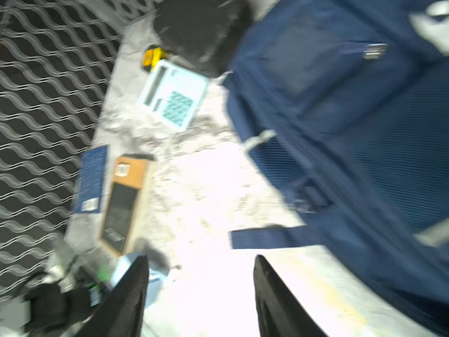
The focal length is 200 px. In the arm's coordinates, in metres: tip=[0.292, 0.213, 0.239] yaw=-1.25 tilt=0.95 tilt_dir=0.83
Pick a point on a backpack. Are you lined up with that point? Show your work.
Backpack: pixel (376, 113)
Going straight down, the gripper lands at: (297, 241)
Gap right in the picture ≈ 0.102 m
Gap up in the picture ≈ 0.121 m
Picture right, in the arm's axes = (cos(yaw), sin(yaw)) = (cos(-1.25), sin(-1.25)) = (0.315, -0.949)
Picture up, in the arm's axes = (-sin(yaw), cos(yaw)) = (0.949, 0.315)
Move = gap right × picture right + gap up × picture up = 0.102 × (0.315, -0.949) + 0.121 × (0.949, 0.315) = (0.147, -0.059) m
Goal = tip + move = (0.292, 0.213) + (0.147, -0.059) = (0.439, 0.154) m
Length of the move = √(0.147² + (-0.059)²) = 0.158 m
Lined up (within 0.02 m)? 0.158 ≥ 0.02, so no
